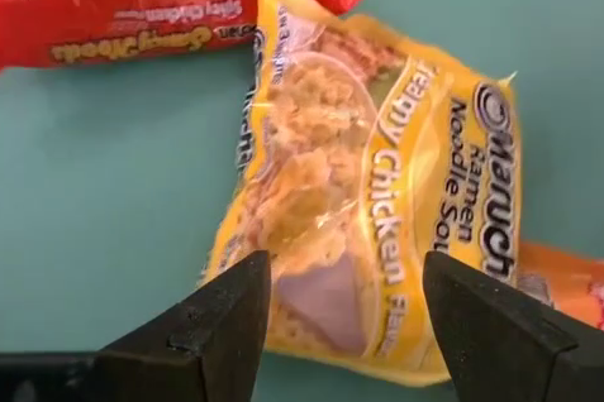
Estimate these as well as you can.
Q: Advance the TCP 8 centimetres along its approach direction: would it remain short of the red-orange Spicy Chicken packet near column 61, row 15?
(A) Yes
(B) No
A: (B)
Q: Relative to the hand, does the red-orange Spicy Chicken packet near column 61, row 15 fall on the left or right?
(A) right
(B) left
A: (B)
